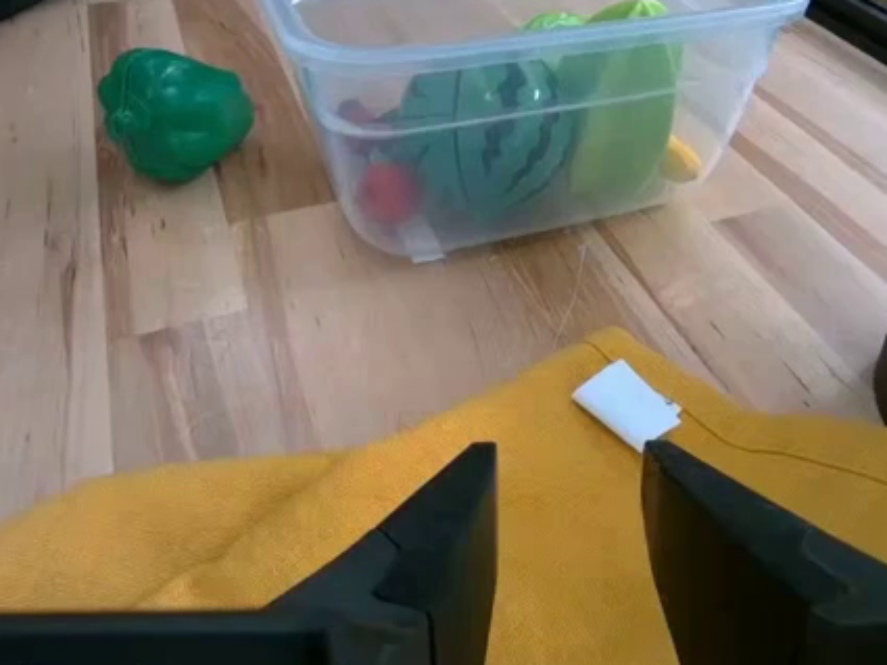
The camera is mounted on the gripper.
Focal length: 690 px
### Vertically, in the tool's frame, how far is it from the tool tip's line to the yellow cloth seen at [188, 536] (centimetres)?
Roughly 3.3 cm down.

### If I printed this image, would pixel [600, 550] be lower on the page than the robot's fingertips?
Yes.

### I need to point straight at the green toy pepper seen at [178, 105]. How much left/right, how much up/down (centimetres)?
Move 13.1 cm left and 5.4 cm up.

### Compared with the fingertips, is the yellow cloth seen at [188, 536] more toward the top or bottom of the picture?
The yellow cloth seen at [188, 536] is closer to the bottom edge than the fingertips.

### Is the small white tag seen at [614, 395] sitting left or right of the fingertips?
Right.

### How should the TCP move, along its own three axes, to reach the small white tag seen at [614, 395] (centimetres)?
It's 1.8 cm right, 2.1 cm down and 7.9 cm forward.

